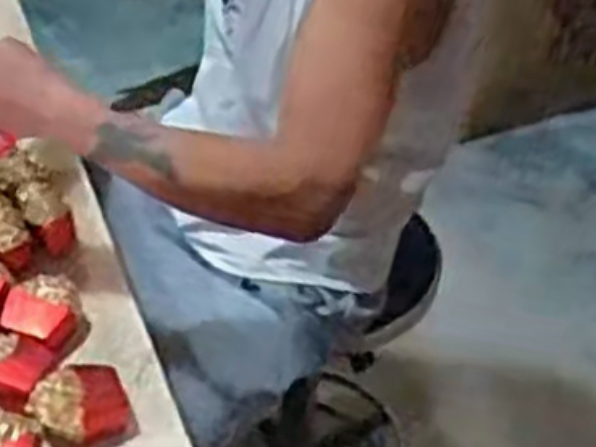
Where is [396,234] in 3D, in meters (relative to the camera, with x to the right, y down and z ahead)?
(0.099, 0.013, 1.138)

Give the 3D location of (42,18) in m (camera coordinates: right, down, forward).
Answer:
(-0.631, -0.512, 2.580)

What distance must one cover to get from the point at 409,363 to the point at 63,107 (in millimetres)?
1100

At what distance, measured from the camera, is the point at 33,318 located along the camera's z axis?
991mm

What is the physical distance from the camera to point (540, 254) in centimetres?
214.2

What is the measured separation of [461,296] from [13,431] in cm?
121.5

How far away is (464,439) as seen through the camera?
6.210ft

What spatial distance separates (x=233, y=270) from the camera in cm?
112.3

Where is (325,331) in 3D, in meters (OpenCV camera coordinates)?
(0.028, 0.116, 1.148)

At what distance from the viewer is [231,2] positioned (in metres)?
1.087

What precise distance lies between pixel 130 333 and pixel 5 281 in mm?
134

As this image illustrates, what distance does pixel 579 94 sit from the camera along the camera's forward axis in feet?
8.137

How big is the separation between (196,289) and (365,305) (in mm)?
182

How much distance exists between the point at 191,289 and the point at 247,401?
140mm

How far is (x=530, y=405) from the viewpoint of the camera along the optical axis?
1924 millimetres

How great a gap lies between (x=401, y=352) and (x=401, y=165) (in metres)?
0.848

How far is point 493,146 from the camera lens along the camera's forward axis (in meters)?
2.350

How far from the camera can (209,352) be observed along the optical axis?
1.141m
